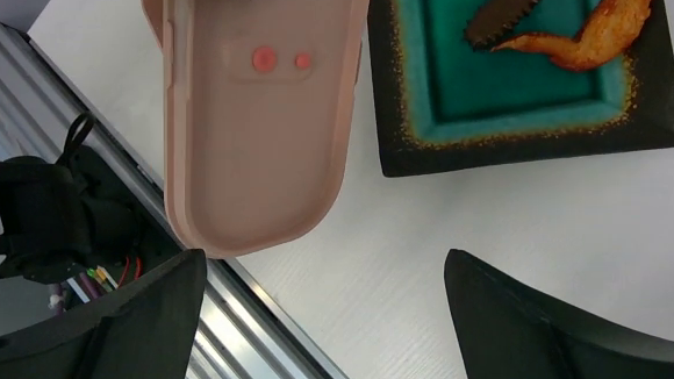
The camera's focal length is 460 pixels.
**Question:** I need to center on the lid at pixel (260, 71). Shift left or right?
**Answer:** left

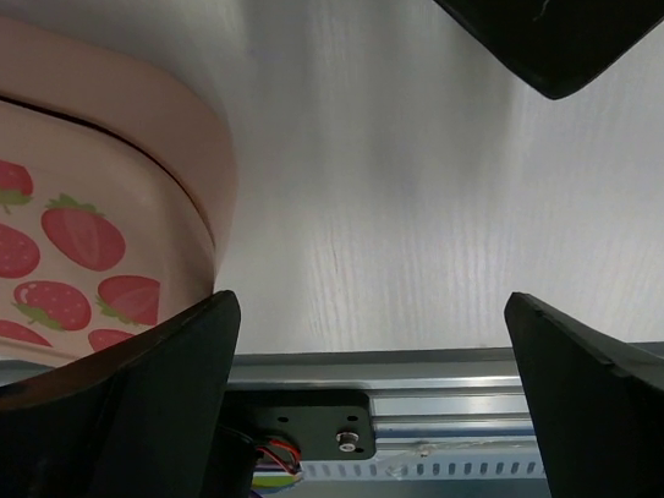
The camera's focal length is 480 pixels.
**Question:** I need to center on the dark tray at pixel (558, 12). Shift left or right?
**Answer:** right

